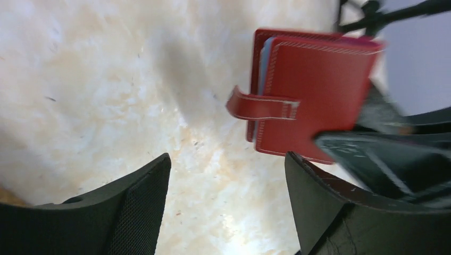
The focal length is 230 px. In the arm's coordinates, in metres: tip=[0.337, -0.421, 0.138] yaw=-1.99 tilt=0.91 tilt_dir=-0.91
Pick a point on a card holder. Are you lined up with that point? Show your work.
Card holder: pixel (312, 67)
Going straight down, the gripper lands at: (171, 135)
Gap right in the picture ≈ 0.051 m
Gap up in the picture ≈ 0.059 m
Picture right, in the arm's axes = (cos(yaw), sin(yaw)) = (cos(-1.99), sin(-1.99)) = (-0.407, -0.913)
Picture up, in the arm's axes = (-sin(yaw), cos(yaw)) = (0.913, -0.407)
Move = gap right × picture right + gap up × picture up = 0.051 × (-0.407, -0.913) + 0.059 × (0.913, -0.407) = (0.033, -0.071) m
Goal = tip + move = (0.337, -0.421) + (0.033, -0.071) = (0.370, -0.492) m
Distance to move = √(0.033² + (-0.071)²) = 0.078 m
Lined up (within 0.02 m)? 0.078 ≥ 0.02, so no
